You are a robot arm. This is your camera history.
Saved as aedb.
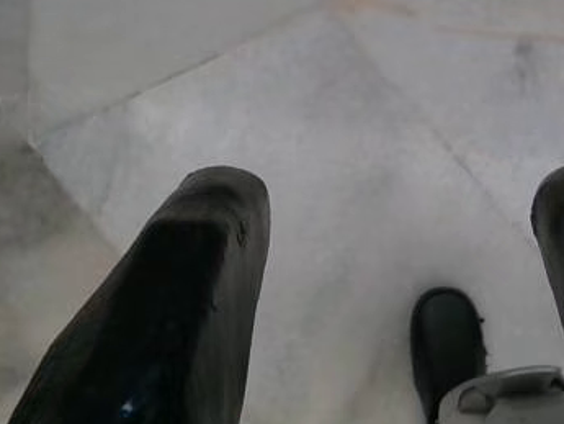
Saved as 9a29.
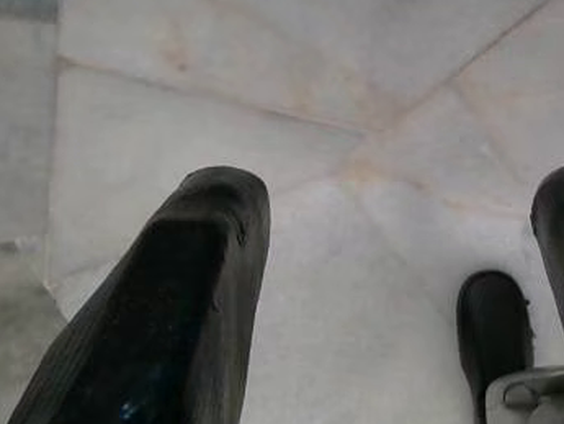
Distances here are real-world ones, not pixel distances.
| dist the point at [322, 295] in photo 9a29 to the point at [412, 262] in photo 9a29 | 9.6 cm |
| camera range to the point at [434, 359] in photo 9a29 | 65.8 cm |
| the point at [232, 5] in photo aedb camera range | 67.3 cm |
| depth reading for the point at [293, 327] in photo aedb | 67.3 cm |
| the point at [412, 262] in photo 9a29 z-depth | 66.1 cm |
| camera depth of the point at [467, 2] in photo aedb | 63.7 cm |
